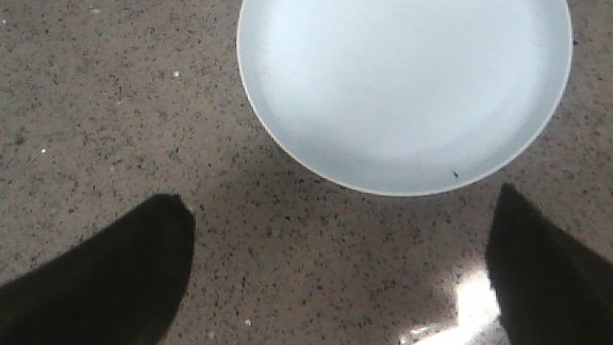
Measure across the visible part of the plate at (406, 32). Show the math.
Physical span ~ 18.3 cm
Edge pixels: (237, 42), (572, 42)
Span in pixels = 572 - 237 = 335 px
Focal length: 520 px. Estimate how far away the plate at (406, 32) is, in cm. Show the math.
Depth = focal length * physical span / span in pixels = 520 * 18.3 / 335 = 28.4 cm
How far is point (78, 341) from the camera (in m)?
0.075
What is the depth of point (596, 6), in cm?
30.8
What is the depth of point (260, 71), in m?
0.295
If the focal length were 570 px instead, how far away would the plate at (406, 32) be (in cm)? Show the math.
Depth = focal length * physical span / span in pixels = 570 * 18.3 / 335 = 31.1 cm
